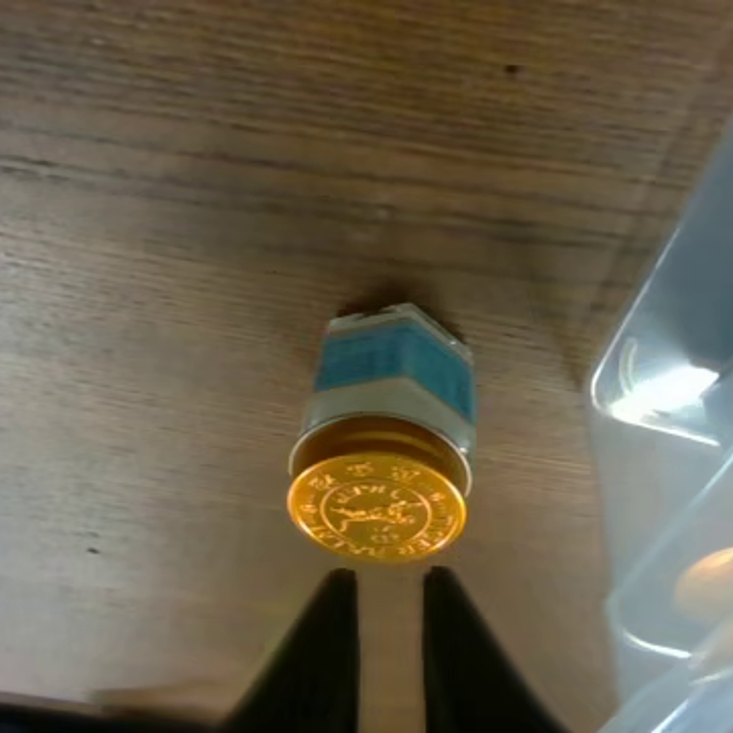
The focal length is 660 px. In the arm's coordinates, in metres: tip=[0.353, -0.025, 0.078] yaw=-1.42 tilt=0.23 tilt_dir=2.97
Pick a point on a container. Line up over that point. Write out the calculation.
Container: pixel (379, 467)
Spot straight below the gripper: (421, 282)
Error right in the picture ≈ -0.005 m
Error up in the picture ≈ -0.013 m
Picture right, in the arm's axes = (cos(yaw), sin(yaw)) = (cos(-1.42), sin(-1.42)) = (0.150, -0.989)
Picture up, in the arm's axes = (-sin(yaw), cos(yaw)) = (0.989, 0.150)
Move = error right * picture right + error up * picture up = -0.005 * (0.150, -0.989) + (-0.013) * (0.989, 0.150) = (-0.014, 0.003) m
Goal = tip + move = (0.353, -0.025) + (-0.014, 0.003) = (0.339, -0.022) m
Distance to move = sqrt((-0.014)^2 + 0.003^2) = 0.014 m
Lined up to begin with (within 0.02 m)? 0.014 < 0.02, so yes
